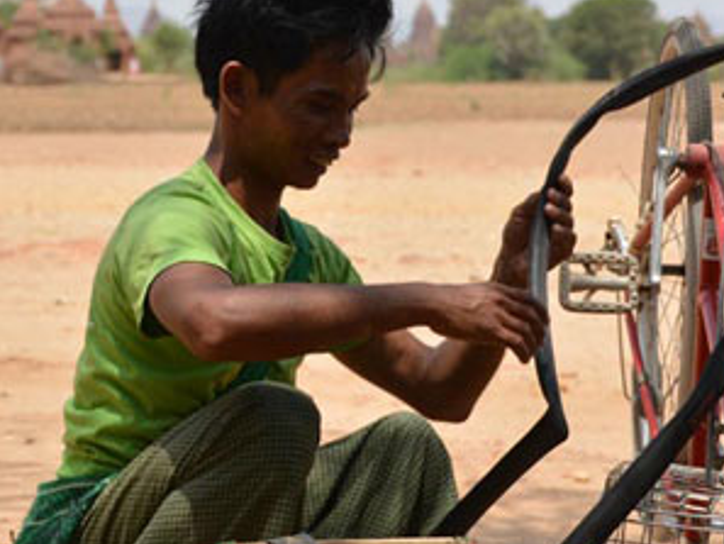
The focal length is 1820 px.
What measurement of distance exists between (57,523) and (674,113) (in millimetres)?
2227

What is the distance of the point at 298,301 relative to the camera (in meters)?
2.49

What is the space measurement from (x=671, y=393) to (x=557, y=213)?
1.47 metres

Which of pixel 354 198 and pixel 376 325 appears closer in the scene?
pixel 376 325

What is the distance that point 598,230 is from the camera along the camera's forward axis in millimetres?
13741

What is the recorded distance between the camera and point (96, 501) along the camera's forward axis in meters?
2.81

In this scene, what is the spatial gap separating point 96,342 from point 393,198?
13.2 metres

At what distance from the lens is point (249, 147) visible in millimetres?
2905

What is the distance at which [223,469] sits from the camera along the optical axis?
2.72 meters

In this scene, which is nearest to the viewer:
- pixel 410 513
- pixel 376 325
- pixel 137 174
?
pixel 376 325

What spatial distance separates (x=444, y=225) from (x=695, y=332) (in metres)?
9.83

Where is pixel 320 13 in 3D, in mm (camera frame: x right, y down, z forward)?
(-65, -405, 2839)

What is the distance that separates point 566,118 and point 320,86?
28.7 metres

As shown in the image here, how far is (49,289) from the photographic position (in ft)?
34.2

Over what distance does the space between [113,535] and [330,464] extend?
40 cm

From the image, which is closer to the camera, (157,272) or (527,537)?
(157,272)

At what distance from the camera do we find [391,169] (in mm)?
19770

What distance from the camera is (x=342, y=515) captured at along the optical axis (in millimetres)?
2949

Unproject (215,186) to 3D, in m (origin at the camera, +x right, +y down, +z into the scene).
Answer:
(-0.23, -0.14, 2.89)

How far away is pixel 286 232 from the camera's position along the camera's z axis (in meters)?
3.08

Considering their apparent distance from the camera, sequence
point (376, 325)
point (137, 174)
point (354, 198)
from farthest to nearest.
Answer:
point (137, 174)
point (354, 198)
point (376, 325)

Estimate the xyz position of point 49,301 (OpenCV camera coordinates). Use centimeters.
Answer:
(-171, 16, 999)

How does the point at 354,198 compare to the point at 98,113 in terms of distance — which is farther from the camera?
the point at 98,113
